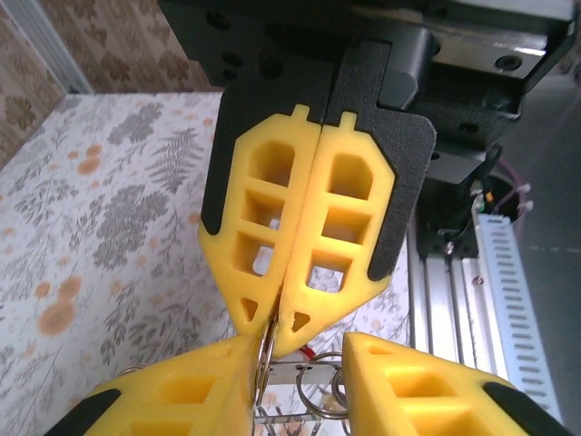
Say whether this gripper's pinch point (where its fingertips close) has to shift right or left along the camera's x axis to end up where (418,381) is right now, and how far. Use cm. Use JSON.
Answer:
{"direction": "right", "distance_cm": 2.4}

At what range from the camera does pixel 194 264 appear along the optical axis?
0.470m

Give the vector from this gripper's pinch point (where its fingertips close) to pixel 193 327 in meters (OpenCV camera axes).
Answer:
(-0.120, 0.094, 0.324)

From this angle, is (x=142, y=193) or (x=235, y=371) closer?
(x=235, y=371)

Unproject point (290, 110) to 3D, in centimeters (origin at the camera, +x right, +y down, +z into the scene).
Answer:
(-0.1, -2.7, 8.7)

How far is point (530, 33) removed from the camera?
8.5 centimetres

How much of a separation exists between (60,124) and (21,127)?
0.274ft

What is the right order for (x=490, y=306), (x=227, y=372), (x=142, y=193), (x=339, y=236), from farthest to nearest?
(x=142, y=193) > (x=490, y=306) > (x=339, y=236) > (x=227, y=372)

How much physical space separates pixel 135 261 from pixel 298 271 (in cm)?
45.3

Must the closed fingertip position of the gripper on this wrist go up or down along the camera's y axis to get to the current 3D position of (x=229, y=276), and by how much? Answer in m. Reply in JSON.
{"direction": "up", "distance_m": 0.019}

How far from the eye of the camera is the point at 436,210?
464 millimetres

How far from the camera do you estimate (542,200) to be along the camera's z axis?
0.471 m

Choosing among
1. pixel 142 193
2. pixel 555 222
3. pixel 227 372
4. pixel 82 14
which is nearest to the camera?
pixel 227 372

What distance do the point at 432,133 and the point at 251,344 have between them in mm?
66

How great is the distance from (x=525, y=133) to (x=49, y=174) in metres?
0.796

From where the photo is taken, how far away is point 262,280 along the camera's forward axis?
9.2 centimetres

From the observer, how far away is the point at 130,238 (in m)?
0.509

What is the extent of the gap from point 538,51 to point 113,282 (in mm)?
502

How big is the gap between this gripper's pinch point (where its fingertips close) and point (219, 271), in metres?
0.030

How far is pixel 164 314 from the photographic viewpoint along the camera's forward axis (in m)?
0.431

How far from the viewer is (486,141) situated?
0.114m

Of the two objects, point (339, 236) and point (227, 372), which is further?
point (339, 236)

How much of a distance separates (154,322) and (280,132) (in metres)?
0.405

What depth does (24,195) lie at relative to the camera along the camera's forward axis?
589 millimetres

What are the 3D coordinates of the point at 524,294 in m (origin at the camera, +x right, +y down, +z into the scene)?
(0.262, 0.086, 0.398)

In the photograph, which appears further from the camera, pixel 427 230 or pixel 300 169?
pixel 427 230

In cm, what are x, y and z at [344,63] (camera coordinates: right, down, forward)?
(1.2, -3.7, 8.3)
